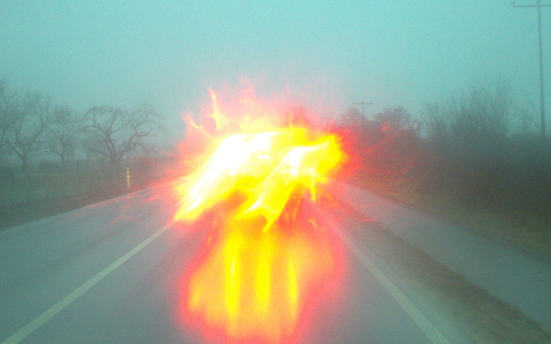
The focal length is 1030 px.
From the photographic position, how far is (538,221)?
22.9 metres

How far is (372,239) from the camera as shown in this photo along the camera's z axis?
64.1 feet

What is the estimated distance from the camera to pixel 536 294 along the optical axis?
12752 mm

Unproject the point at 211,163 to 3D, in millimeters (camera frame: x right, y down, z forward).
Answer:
(-1352, -174, 21791)

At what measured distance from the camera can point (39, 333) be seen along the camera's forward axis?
876 cm

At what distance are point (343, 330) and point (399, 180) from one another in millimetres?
40343

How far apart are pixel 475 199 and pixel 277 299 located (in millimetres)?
11717

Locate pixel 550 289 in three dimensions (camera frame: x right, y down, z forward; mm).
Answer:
(3586, 1516, 13477)

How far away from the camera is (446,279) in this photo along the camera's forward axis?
45.3 ft

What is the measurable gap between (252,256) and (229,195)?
4.50 ft

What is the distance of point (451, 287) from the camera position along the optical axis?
12.4m

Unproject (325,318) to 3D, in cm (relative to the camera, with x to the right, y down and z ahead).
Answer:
(46, 132, 941)

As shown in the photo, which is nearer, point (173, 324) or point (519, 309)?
point (173, 324)

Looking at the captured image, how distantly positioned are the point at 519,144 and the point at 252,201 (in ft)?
27.6

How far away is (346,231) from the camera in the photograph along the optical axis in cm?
2040

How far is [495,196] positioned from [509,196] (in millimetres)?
2428

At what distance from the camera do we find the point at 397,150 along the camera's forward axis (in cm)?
5442

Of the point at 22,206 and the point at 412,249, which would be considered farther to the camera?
the point at 22,206

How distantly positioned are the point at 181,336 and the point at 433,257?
8347mm

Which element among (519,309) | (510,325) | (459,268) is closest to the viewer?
(510,325)

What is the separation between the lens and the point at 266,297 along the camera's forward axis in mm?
21781

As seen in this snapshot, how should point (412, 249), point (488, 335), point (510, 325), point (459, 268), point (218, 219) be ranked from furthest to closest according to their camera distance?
point (218, 219) > point (412, 249) > point (459, 268) > point (510, 325) > point (488, 335)

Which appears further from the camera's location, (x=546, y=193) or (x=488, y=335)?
(x=546, y=193)
